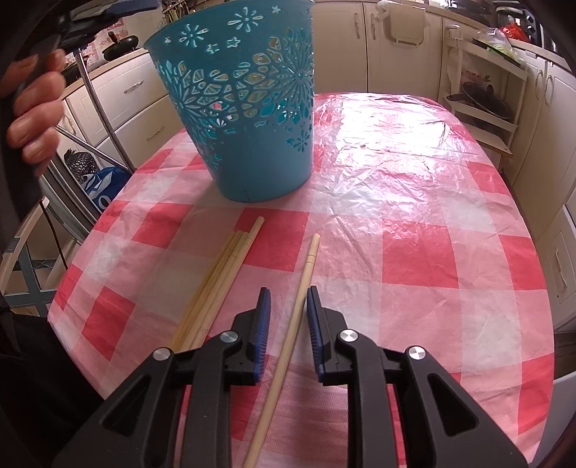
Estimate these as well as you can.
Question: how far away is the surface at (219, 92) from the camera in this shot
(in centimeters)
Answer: 10.6 cm

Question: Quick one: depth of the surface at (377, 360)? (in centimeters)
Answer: 6.3 cm

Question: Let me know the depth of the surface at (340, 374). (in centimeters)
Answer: 6.5 cm

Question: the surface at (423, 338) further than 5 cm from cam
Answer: yep

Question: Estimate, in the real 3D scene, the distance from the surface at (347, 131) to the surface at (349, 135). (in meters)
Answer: 0.011 m

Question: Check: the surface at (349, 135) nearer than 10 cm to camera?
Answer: nope

